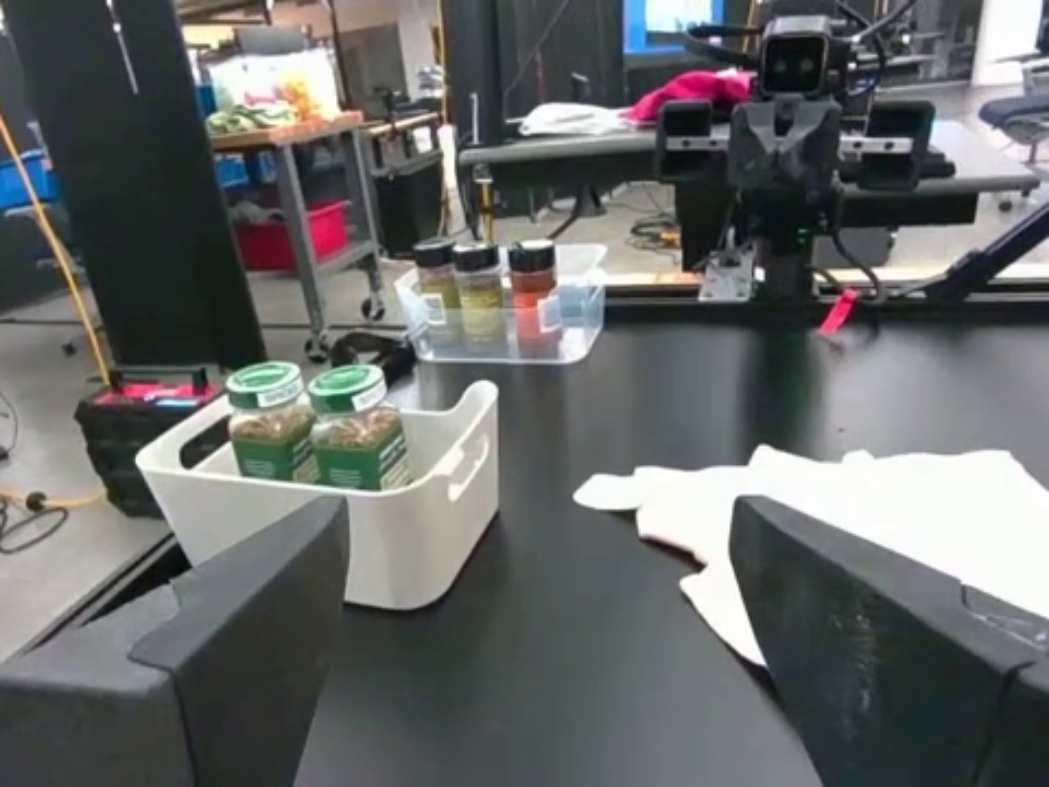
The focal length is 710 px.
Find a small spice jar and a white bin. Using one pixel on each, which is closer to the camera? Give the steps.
Small spice jar: pixel (475, 254), depth: about 67.6 cm
White bin: pixel (420, 523), depth: about 36.1 cm
Depths: 36.1 < 67.6
Closer to the camera: white bin
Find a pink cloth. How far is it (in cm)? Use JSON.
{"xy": [702, 84], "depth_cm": 99.0}
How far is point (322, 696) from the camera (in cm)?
34.0
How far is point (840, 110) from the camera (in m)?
0.493
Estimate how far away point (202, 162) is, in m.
2.606
